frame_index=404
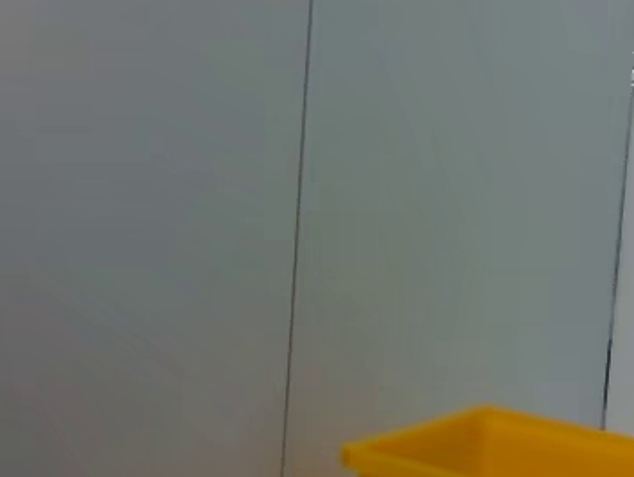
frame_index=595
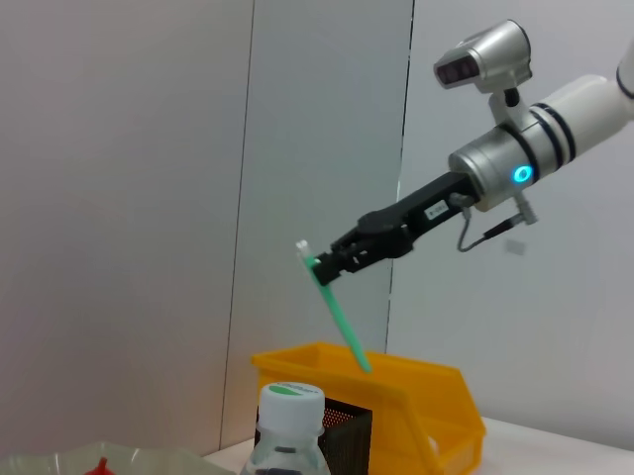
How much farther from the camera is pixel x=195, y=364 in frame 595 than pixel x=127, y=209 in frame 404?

7.2 inches.

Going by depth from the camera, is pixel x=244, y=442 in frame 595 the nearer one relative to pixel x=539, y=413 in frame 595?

Yes.

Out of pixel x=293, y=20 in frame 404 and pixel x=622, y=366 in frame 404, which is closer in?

Pixel x=293, y=20 in frame 404.

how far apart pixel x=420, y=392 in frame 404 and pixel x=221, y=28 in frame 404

10.9 inches.

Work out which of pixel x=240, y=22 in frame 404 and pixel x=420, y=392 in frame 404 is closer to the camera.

Pixel x=240, y=22 in frame 404.

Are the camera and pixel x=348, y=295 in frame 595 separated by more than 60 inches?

No.

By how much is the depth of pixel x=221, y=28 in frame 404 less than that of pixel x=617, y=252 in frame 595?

14.1 inches.

